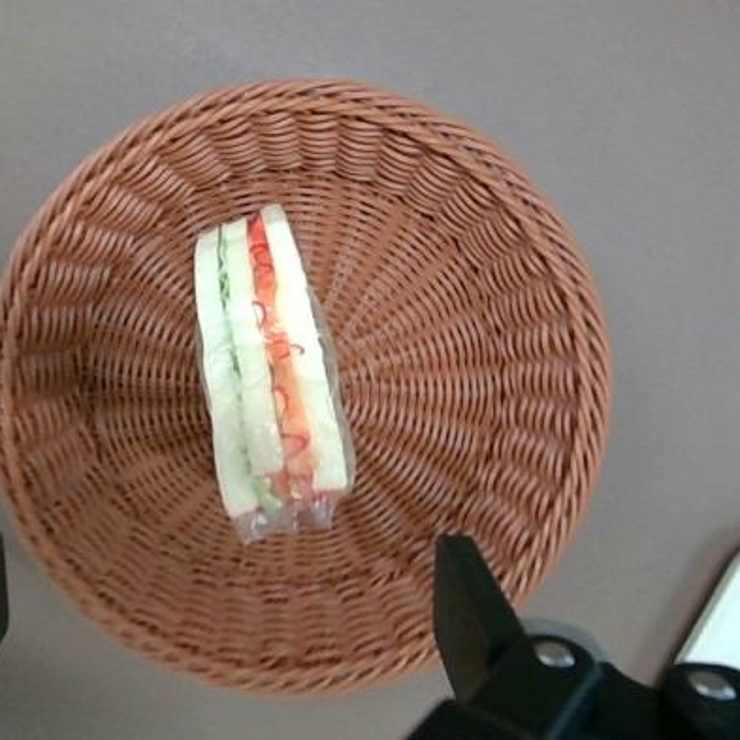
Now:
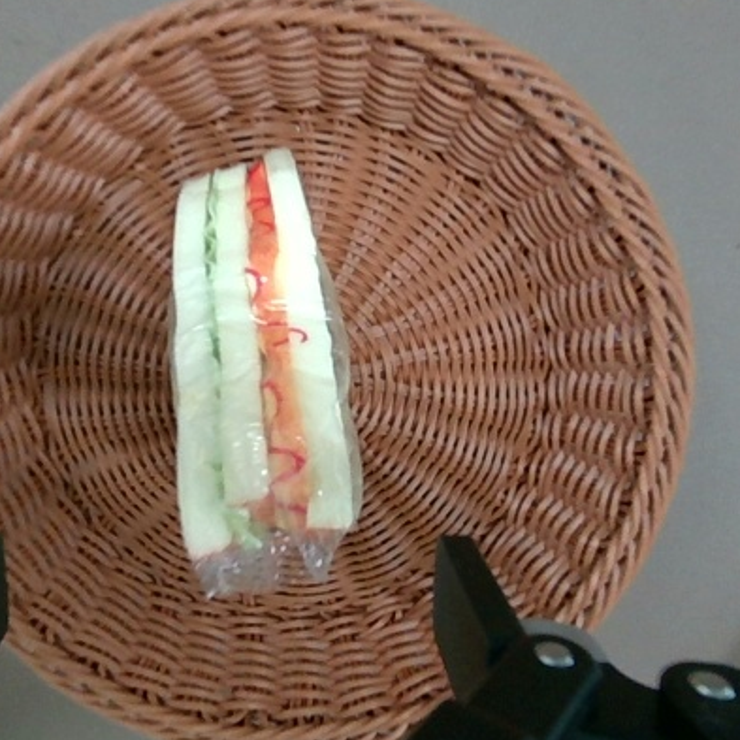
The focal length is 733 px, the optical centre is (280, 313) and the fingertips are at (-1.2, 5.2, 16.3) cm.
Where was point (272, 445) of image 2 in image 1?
[283, 431]
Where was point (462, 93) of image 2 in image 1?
[412, 152]
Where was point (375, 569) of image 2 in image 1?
[374, 537]
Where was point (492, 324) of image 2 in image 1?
[453, 330]
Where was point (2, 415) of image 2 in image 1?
[64, 431]
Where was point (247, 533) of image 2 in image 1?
[270, 496]
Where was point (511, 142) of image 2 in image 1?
[453, 187]
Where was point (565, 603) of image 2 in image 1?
[526, 549]
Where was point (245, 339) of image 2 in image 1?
[257, 355]
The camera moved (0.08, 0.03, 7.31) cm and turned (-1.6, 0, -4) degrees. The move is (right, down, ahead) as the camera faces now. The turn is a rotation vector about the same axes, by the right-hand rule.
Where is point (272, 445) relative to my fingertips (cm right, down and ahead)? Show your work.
Same point in image 1: (283, 431)
Lens distortion: small
With the camera's turn undone = (283, 431) rotated by (1.6, 0, 4) degrees = (275, 410)
Parallax in y = 410 - 445 = -35 px
Pixels from centre = 410 - 313 = 97 px
Depth = (focal length * move down - pixels from centre * move ahead) / parallax = (733 * 0.03 - 97 * 7.31) / (-35) = (21.99 - 709.07) / (-35) = -687.08 / (-35) = 19.6 cm
Right of the camera = (x - centre x) * depth / focal length = (272 - 280) * 19.6 / 733 = -0.2 cm
Down from the camera = (y - centre y) * depth / focal length = (445 - 313) * 19.6 / 733 = 3.5 cm
From the fingertips = (right, down, depth) - fingertips = (-0.2, 3.5, 19.6) - (-1.2, 5.2, 16.3) = (1.0, -1.7, 3.3) cm
Would the fingertips close on that exact spot? no
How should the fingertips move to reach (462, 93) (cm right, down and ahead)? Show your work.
Same point in image 1: (412, 152)
Lens distortion: small
With the camera's turn undone = (412, 152) rotated by (1.6, 0, 4) degrees = (425, 140)
Parallax in y = 140 - 93 = 47 px
Pixels from centre = 140 - 313 = -173 px
Depth = (focal length * move down - pixels from centre * move ahead) / parallax = (733 * 0.03 - (-173) * 7.31) / 47 = (21.99 - (-1264.63)) / 47 = 1286.62 / 47 = 27.4 cm
Right of the camera = (x - centre x) * depth / focal length = (462 - 280) * 27.4 / 733 = 6.8 cm
Down from the camera = (y - centre y) * depth / focal length = (93 - 313) * 27.4 / 733 = -8.2 cm
From the fingertips = (right, down, depth) - fingertips = (6.8, -8.2, 27.4) - (-1.2, 5.2, 16.3) = (8.0, -13.4, 11.1) cm
Would the fingertips close on that exact spot? no
